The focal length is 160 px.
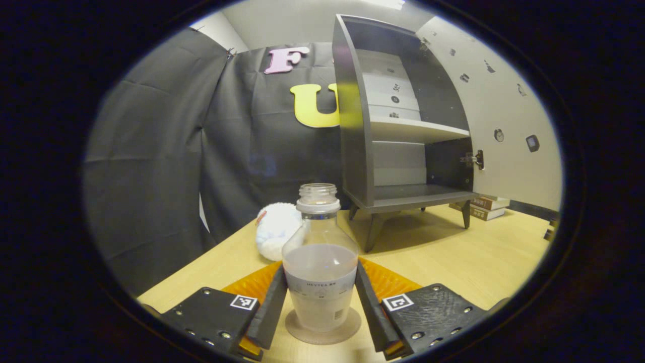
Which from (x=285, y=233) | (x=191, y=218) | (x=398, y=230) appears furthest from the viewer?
(x=191, y=218)

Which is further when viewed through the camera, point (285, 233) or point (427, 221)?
point (427, 221)

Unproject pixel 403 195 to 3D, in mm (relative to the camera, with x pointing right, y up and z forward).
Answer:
(213, -33, 381)

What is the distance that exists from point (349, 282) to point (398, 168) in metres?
0.58

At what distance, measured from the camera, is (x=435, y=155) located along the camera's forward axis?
0.52 metres

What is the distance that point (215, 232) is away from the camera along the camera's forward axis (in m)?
0.71

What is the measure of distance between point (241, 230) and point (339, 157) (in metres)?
0.55

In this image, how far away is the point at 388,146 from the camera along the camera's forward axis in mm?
574

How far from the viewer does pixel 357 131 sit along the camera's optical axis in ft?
1.17

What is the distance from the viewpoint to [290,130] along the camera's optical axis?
0.72 meters

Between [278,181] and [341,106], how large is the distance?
467mm

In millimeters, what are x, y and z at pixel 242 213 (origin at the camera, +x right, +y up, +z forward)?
(-401, -167, 728)

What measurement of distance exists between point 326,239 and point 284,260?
0.04 metres

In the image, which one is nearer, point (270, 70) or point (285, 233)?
point (285, 233)

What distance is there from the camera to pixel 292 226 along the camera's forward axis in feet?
1.05

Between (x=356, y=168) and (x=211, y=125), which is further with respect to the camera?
(x=211, y=125)

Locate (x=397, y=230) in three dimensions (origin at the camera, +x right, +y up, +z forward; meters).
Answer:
(0.242, -0.167, 0.452)

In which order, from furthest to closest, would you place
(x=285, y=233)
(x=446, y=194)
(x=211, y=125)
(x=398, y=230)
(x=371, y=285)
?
(x=211, y=125) → (x=398, y=230) → (x=446, y=194) → (x=285, y=233) → (x=371, y=285)

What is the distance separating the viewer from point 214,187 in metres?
0.70

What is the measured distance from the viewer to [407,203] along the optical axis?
11.74 inches

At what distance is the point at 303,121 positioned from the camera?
0.72 m

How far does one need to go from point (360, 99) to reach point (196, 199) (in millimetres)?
822

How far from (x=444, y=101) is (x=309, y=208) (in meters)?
0.64
